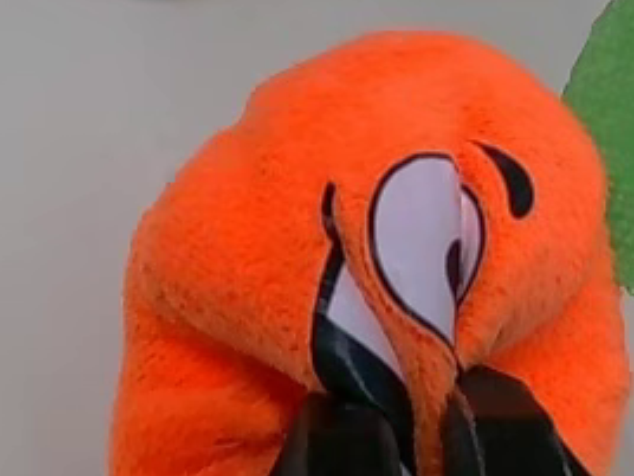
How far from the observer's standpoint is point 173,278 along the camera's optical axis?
0.324 ft

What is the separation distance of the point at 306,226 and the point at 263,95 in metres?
0.02

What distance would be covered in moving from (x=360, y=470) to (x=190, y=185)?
40 mm

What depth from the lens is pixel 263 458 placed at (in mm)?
99

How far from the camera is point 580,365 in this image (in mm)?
110

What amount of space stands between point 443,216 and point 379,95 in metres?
0.02

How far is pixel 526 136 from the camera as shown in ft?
0.34

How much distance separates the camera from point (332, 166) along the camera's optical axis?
0.10 metres

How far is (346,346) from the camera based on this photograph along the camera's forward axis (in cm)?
8.7

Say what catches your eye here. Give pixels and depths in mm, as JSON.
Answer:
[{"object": "carrot toy", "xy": [363, 391], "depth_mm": 85}]

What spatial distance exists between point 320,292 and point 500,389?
19 mm

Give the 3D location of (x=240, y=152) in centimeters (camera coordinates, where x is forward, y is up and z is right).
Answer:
(10.1, 0.9, -0.8)

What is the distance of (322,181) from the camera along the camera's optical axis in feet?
0.31

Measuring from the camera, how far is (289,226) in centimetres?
9.3

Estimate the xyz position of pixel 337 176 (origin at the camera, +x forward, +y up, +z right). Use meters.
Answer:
(0.094, 0.006, 0.002)
